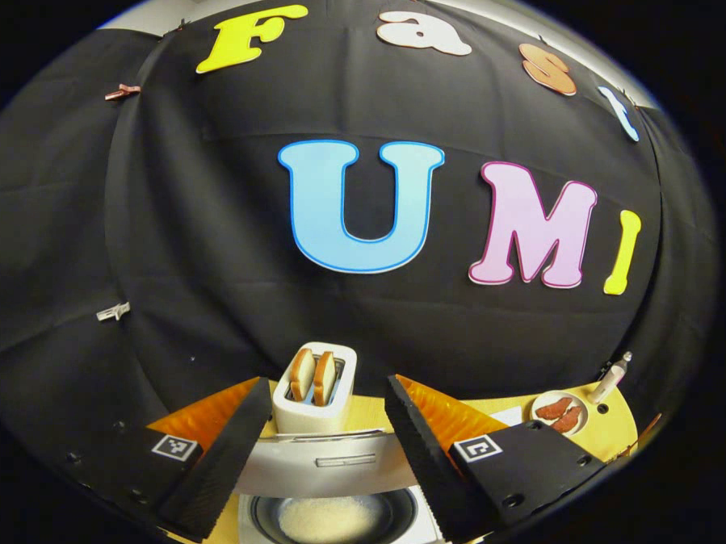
Question: The toaster @ column 309, row 417 and pixel column 112, row 296: distance?
Answer: 63.0 cm.

Question: How much distance lies between pixel column 418, row 375 and pixel column 252, row 210, point to point?
Answer: 61.2 cm.

Question: Distance of the toaster @ column 309, row 417 from the lens?
Answer: 34.8 cm.

Question: Depth comparison between pixel column 484, row 202 and pixel column 232, row 328: which is farther?
Answer: Pixel column 232, row 328.

